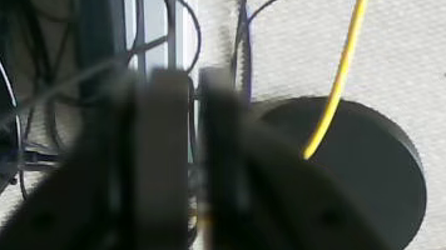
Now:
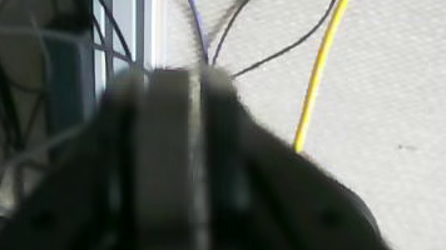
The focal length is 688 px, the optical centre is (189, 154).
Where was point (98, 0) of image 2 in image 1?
out of view
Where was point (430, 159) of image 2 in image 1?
out of view
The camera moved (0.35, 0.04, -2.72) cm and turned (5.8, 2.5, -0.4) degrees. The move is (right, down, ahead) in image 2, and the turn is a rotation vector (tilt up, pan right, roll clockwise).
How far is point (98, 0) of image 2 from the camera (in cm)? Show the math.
Same point in image 1: out of view, so can't triangulate
Depth ≈ 65.9 cm
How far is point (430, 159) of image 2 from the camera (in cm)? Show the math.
Same point in image 1: out of view, so can't triangulate
Depth ≈ 70.6 cm
